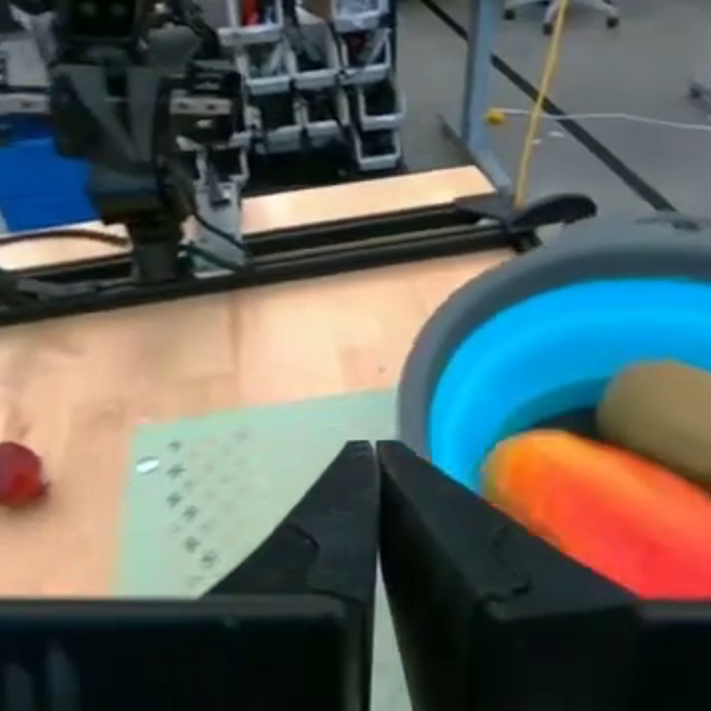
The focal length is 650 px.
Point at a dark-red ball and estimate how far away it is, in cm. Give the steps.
Position in the image: (10, 478)
Edge pixels: (10, 443), (10, 506)
Size in the image = 506 − 443 = 63 px
Actual size ≈ 4.6 cm
Distance from the camera = focal length × actual size / size in the image = 650 × 4.6 / 63 = 47.5 cm
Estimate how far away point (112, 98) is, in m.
0.408
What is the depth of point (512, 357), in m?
0.266
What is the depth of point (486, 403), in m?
0.260
